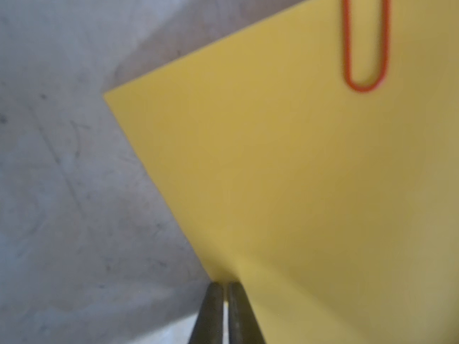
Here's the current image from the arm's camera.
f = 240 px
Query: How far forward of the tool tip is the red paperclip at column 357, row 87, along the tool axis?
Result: approximately 1.7 cm
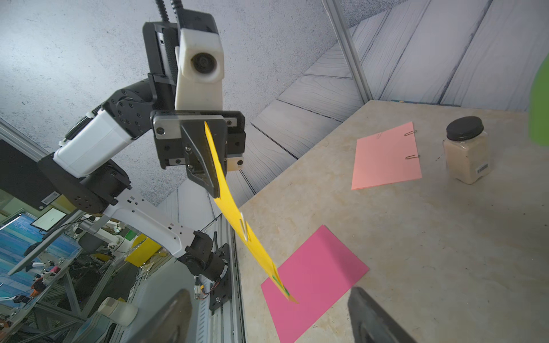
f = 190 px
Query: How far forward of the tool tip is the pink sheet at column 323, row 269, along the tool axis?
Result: approximately 21.7 cm
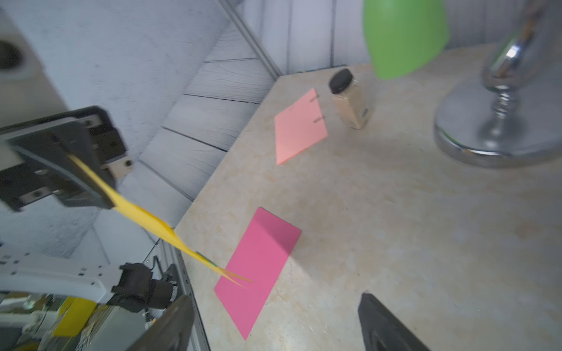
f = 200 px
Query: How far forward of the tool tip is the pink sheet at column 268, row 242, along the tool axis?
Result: approximately 26.0 cm
